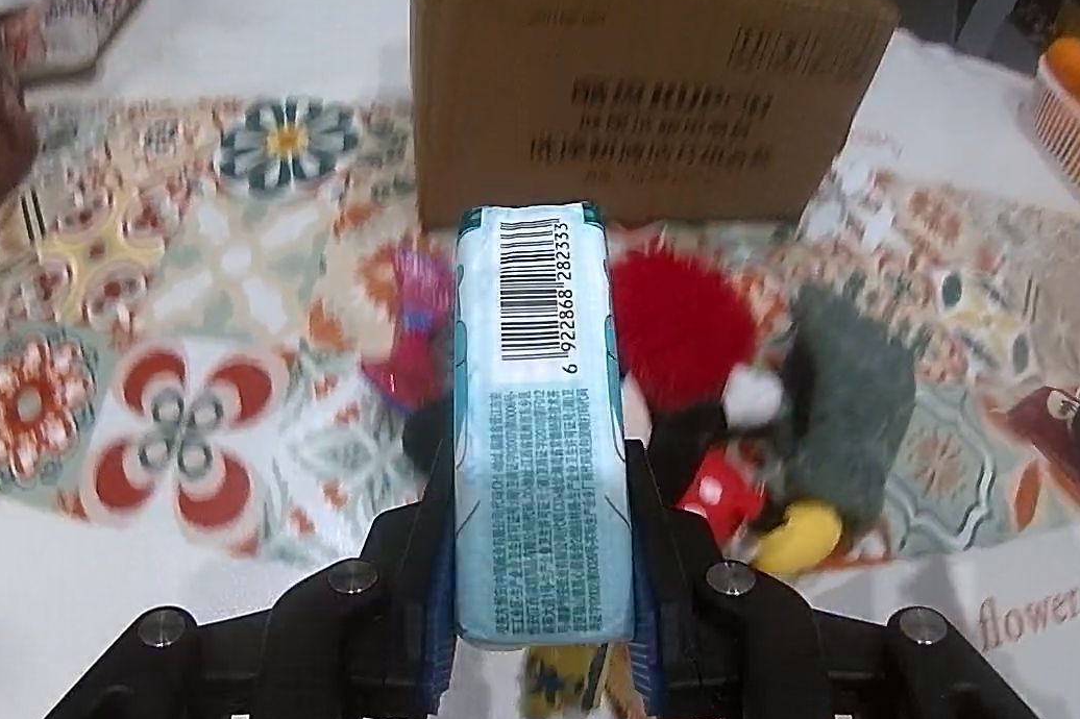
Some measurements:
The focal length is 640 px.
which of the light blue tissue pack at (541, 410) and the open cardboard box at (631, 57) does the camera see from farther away the open cardboard box
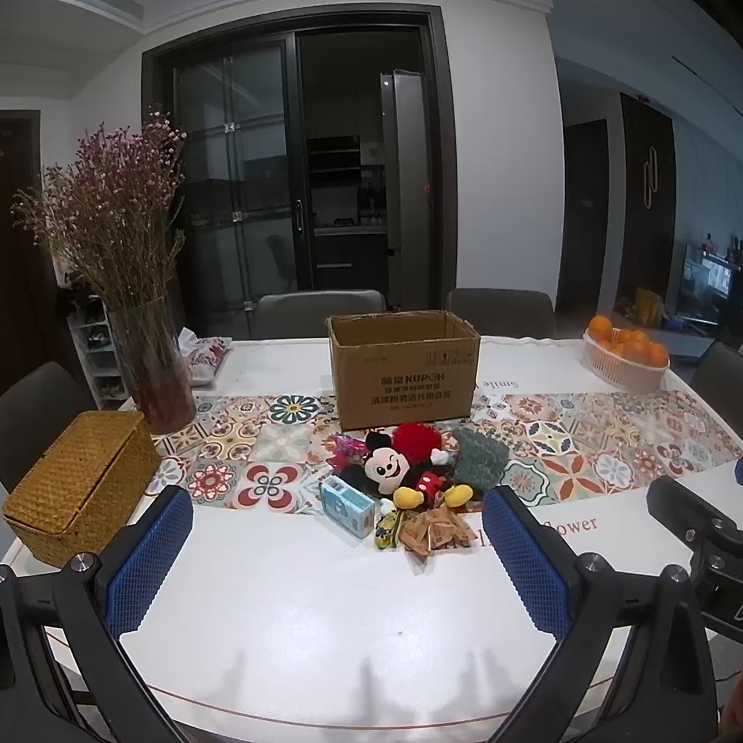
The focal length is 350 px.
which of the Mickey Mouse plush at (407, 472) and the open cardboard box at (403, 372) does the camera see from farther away the open cardboard box
